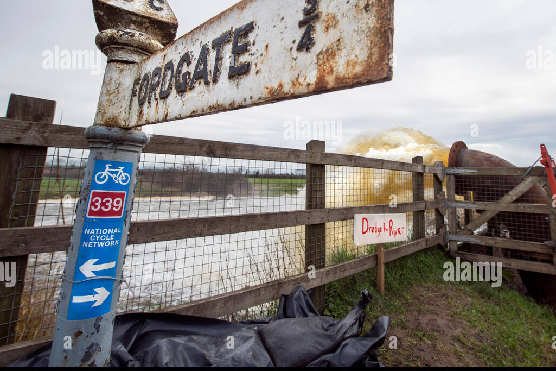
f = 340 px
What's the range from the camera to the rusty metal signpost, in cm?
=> 89 cm
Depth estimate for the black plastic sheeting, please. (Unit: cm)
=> 141 cm
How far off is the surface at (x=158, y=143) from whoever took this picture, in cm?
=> 161 cm
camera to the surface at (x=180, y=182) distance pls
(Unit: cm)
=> 188 cm
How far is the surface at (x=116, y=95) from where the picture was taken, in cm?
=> 104 cm
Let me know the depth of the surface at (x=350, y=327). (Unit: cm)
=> 151 cm
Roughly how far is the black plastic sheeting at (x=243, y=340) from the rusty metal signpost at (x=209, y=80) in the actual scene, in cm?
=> 110 cm
